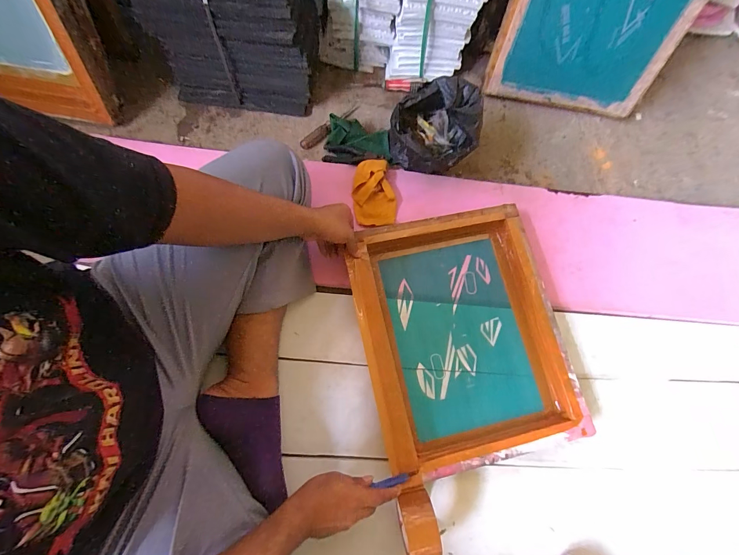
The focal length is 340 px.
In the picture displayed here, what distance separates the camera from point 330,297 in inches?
26.23

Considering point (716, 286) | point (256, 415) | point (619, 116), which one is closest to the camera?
point (256, 415)

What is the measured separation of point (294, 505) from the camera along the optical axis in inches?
18.12

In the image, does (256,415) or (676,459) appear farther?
(676,459)

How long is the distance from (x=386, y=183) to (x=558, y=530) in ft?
2.328

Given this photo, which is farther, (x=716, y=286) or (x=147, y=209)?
(x=716, y=286)

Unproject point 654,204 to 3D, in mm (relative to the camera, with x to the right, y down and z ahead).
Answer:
(631, -162, 744)

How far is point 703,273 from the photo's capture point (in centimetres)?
71.0

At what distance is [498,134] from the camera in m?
0.802

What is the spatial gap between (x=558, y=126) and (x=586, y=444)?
69.5 cm

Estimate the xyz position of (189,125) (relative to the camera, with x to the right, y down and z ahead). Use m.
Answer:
(-0.392, -0.331, 0.734)

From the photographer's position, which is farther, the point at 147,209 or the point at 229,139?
the point at 229,139

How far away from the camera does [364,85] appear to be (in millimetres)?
800

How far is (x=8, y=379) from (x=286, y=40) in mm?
640

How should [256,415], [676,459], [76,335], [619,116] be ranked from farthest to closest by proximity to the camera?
1. [619,116]
2. [676,459]
3. [256,415]
4. [76,335]

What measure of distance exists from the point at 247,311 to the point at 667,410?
0.805 m

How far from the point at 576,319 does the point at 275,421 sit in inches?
24.08

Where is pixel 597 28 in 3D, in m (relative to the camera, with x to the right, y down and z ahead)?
(0.469, -0.513, 0.693)

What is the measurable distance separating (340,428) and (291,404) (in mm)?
98

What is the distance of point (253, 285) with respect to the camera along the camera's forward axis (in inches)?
21.74

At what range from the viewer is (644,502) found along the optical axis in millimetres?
599

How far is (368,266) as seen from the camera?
656 mm

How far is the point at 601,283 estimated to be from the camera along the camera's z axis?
70.7cm
